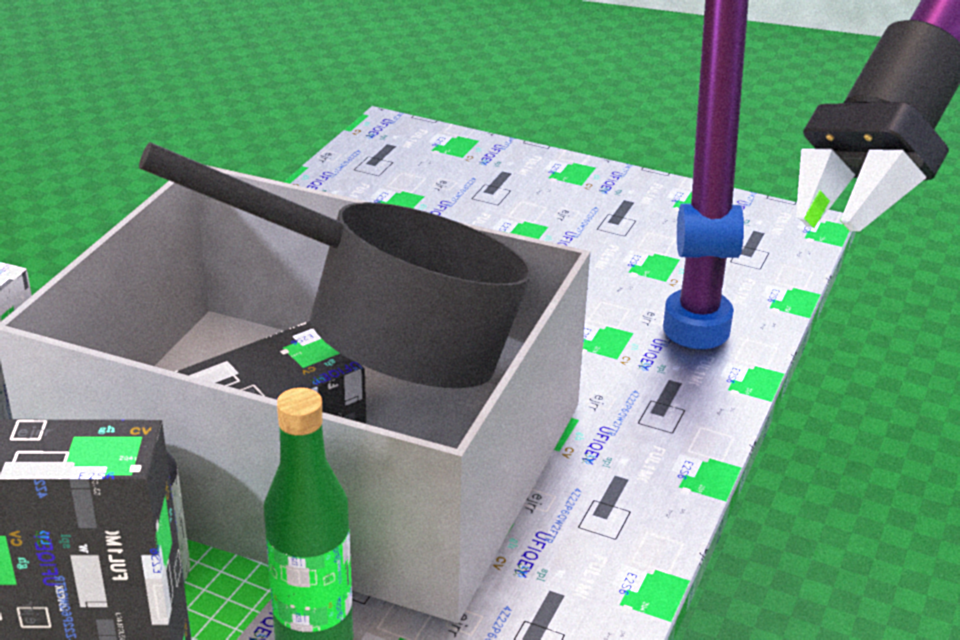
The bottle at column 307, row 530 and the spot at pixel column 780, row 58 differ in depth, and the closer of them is the bottle at column 307, row 530.
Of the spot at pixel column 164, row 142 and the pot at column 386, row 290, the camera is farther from the spot at pixel column 164, row 142.
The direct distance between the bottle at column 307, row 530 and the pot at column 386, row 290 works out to 22.2 cm.
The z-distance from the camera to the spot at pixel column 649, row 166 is 320.1 cm.
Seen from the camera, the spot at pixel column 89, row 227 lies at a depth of 293.0 cm.
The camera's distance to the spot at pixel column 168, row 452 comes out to 112.7 cm.
